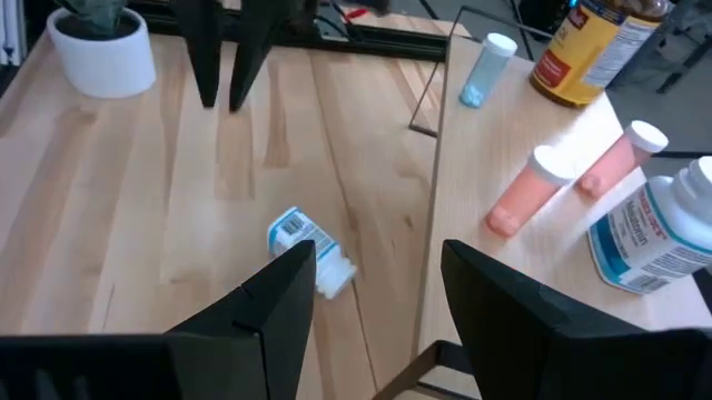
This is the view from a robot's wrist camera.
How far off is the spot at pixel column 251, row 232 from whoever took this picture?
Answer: roughly 38.1 centimetres
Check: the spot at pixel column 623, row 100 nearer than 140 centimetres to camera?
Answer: no
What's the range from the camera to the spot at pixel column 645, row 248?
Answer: roughly 21.8 centimetres
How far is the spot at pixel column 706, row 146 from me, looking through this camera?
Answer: roughly 248.4 centimetres
